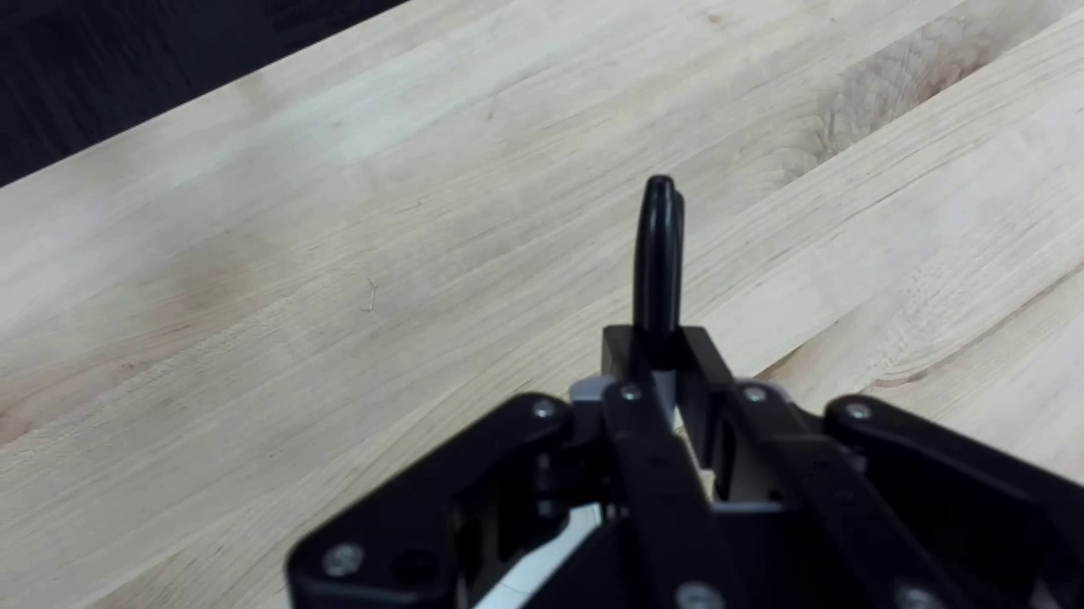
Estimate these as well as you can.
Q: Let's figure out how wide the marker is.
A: I'd say 0.5 in.
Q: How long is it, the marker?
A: Roughly 1.7 in.
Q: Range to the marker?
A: Approximately 6.3 in.
